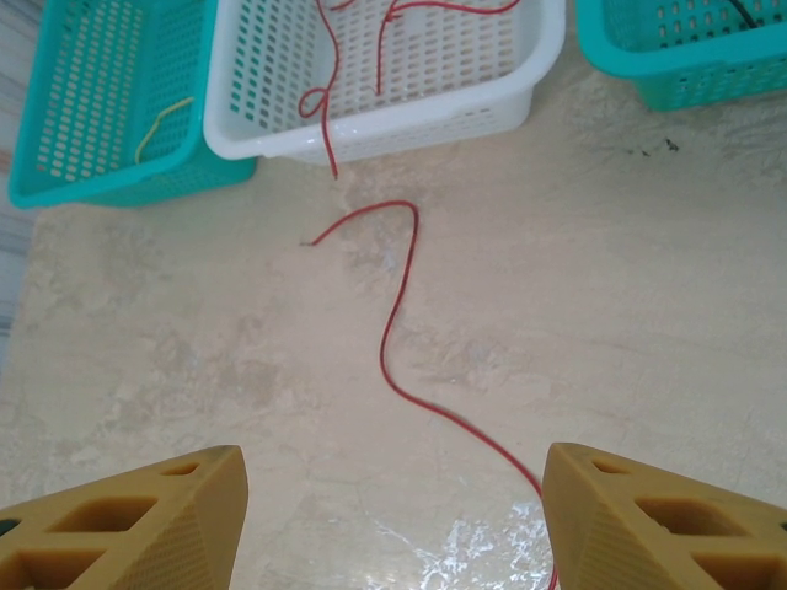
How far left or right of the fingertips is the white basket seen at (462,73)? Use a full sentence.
Relative to the jaws, the side-to-side position of the white basket is 5.4 cm to the right.
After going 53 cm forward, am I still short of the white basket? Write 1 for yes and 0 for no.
0
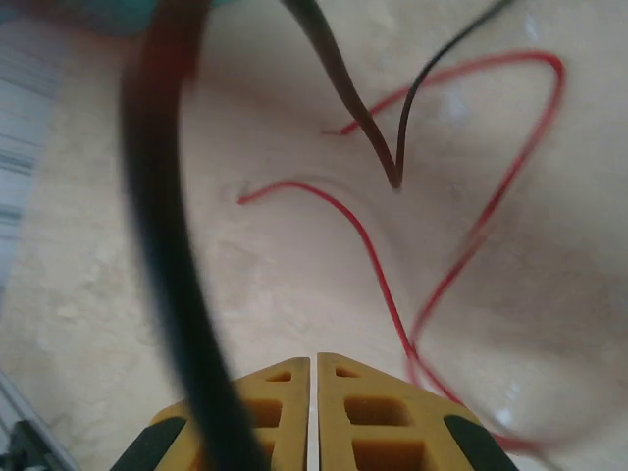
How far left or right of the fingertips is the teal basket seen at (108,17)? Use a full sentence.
Relative to the jaws, the side-to-side position of the teal basket is 17.6 cm to the left.
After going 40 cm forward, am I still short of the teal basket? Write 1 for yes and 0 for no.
0
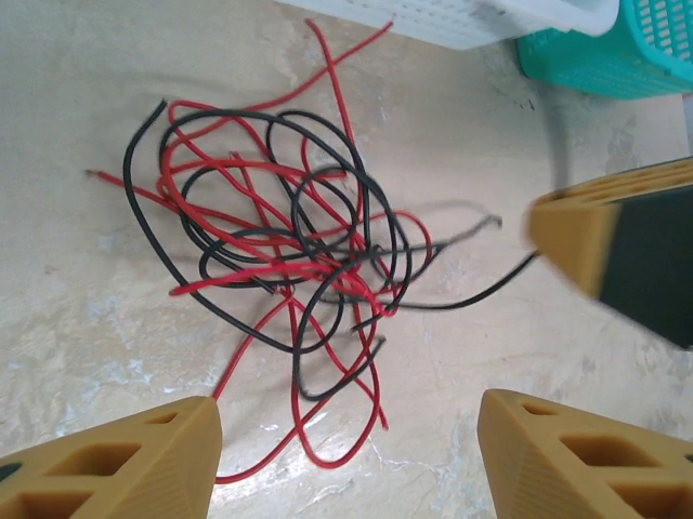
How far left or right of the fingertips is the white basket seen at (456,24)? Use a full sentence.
Relative to the jaws, the side-to-side position of the white basket seen at (456,24) is 7.3 cm to the right.
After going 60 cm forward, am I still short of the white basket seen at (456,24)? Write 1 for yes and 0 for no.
0
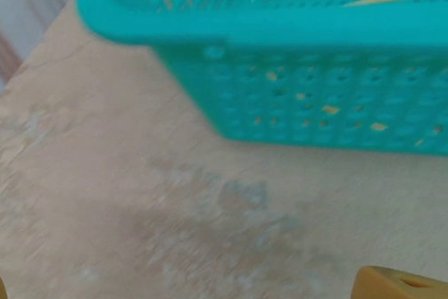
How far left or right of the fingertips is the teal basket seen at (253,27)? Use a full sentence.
Relative to the jaws, the side-to-side position of the teal basket is 2.1 cm to the right.
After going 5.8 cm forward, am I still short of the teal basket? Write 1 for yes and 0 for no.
0
